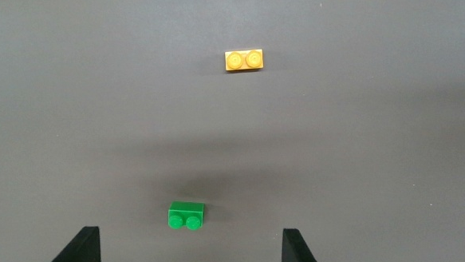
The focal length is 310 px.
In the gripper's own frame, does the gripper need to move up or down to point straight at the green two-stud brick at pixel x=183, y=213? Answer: Down.
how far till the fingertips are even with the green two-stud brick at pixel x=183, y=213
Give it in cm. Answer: 39.5 cm.
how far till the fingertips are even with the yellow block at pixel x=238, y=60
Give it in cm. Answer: 36.3 cm.
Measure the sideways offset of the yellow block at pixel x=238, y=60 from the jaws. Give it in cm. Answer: 5.4 cm right.
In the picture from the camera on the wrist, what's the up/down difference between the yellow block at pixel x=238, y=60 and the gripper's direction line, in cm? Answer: 12.6 cm up.
